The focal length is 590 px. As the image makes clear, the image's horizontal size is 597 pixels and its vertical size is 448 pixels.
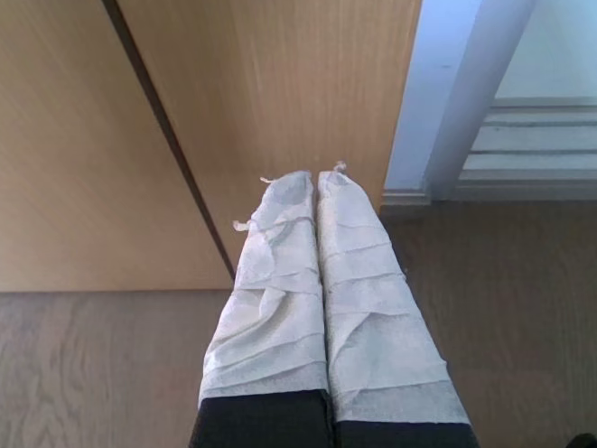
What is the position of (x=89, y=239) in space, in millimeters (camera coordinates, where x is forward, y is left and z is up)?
(583, 213, -16)

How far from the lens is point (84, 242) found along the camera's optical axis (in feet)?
1.93

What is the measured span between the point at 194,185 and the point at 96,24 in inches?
7.72

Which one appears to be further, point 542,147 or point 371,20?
point 542,147

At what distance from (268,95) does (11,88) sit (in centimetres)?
16.0

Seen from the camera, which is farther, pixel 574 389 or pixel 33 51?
pixel 574 389

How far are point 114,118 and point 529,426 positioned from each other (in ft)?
1.90

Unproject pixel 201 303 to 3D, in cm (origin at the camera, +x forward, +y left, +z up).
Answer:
(75.9, 12.6, -10.3)

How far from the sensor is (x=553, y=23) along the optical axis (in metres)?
0.82

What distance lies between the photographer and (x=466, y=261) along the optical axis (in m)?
0.77

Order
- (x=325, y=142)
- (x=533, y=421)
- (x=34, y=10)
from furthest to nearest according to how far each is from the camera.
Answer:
(x=533, y=421) > (x=325, y=142) > (x=34, y=10)

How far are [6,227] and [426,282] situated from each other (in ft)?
1.63

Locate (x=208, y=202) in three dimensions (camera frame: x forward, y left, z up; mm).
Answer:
(511, 79, 19)

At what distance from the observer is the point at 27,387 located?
0.72 m

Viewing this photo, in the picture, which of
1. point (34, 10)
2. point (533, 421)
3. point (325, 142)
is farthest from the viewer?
point (533, 421)

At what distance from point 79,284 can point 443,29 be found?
0.52 metres

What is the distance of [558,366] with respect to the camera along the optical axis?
0.71 m

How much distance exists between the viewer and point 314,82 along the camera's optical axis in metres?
0.35

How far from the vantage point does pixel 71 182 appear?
464mm

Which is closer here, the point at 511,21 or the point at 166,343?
the point at 511,21

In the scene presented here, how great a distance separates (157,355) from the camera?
0.73 metres

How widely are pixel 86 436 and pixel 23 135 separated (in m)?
0.44

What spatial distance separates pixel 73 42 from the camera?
0.31 meters
